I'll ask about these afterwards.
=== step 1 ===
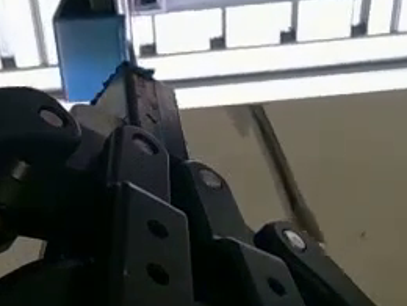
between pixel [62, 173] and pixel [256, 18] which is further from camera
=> pixel [256, 18]
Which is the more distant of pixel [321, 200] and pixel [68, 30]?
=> pixel [321, 200]
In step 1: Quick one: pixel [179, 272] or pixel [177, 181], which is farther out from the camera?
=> pixel [177, 181]
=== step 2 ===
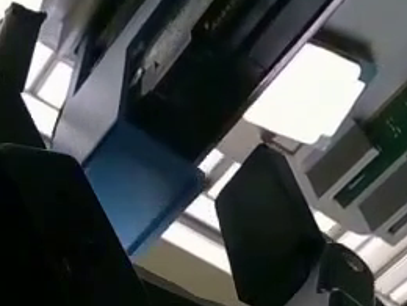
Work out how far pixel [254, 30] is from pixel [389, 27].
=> about 18.1 centimetres
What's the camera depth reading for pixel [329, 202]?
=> about 30.4 centimetres
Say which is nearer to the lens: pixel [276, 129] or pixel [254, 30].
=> pixel [254, 30]
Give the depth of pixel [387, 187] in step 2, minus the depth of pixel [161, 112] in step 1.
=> 16.5 centimetres
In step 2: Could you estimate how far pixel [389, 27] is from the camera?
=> about 27.3 centimetres
